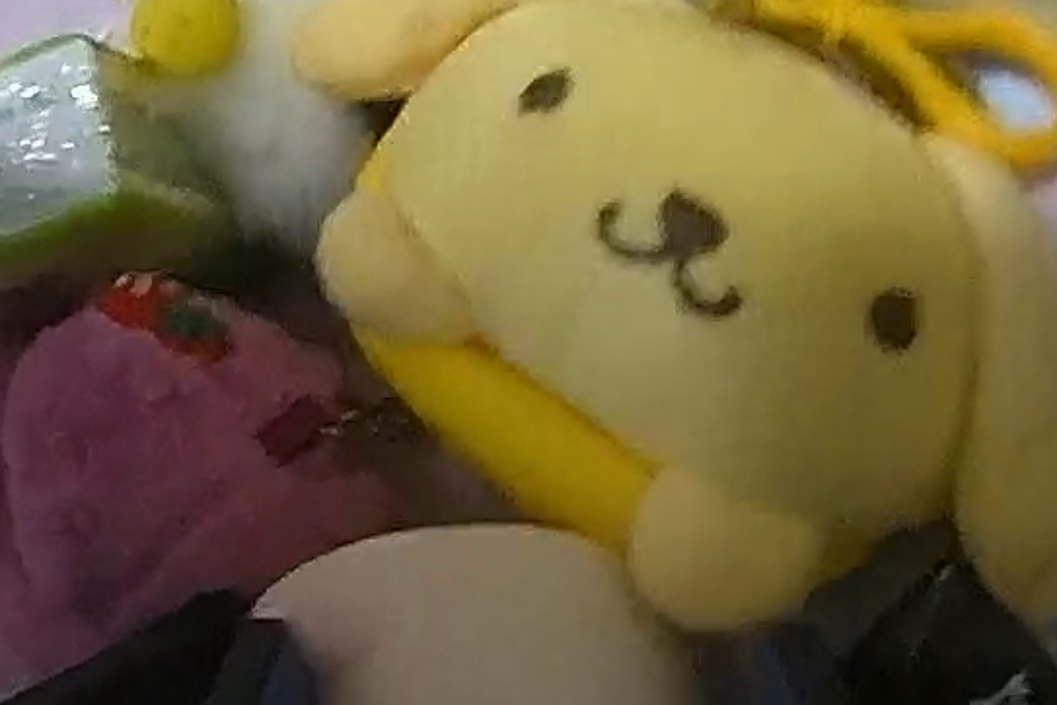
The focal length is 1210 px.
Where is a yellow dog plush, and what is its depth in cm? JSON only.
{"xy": [732, 324], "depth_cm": 12.4}
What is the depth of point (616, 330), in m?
0.128
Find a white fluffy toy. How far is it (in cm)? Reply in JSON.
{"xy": [215, 24], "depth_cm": 16.4}
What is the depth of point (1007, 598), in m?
0.122
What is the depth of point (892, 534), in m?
0.129
